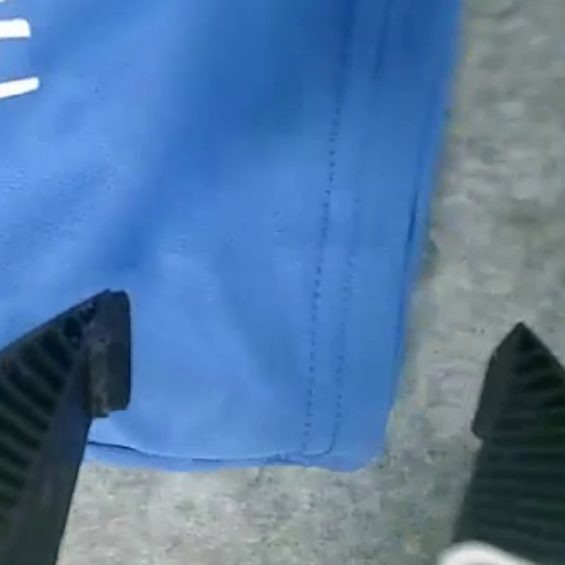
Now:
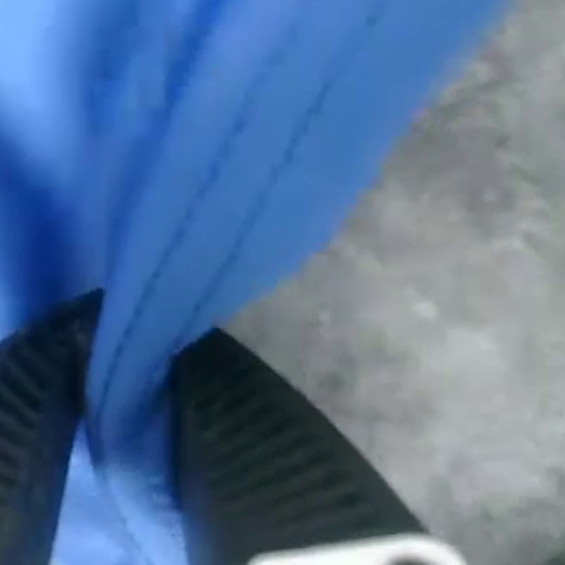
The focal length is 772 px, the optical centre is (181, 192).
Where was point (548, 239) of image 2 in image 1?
[477, 196]
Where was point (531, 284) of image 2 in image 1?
[468, 233]
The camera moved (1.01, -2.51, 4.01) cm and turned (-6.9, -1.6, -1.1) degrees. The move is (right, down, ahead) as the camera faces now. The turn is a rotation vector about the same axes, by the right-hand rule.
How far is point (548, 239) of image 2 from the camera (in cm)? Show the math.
Same point in image 1: (477, 196)
Lens distortion: small
Without the rotation = (477, 196) rotated by (6.9, 1.6, 1.1) degrees = (505, 108)
Disparity in y = 108 − 239 = -131 px
Pixels from centre = 108 − 192 = -84 px
Depth = (focal length × move down − pixels from centre × move ahead) ÷ disparity = (772 × (-2.51) − (-84) × 4.01) ÷ (-131) = (-1937.72 − (-336.84)) ÷ (-131) = -1600.88 ÷ (-131) = 12.2 cm
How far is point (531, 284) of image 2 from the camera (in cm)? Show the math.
Same point in image 1: (468, 233)
Lens distortion: small
Without the rotation = (468, 233) rotated by (6.9, 1.6, 1.1) degrees = (493, 146)
Disparity in y = 146 − 284 = -138 px
Pixels from centre = 146 − 192 = -46 px
Depth = (focal length × move down − pixels from centre × move ahead) ÷ disparity = (772 × (-2.51) − (-46) × 4.01) ÷ (-138) = (-1937.72 − (-184.46)) ÷ (-138) = -1753.26 ÷ (-138) = 12.7 cm
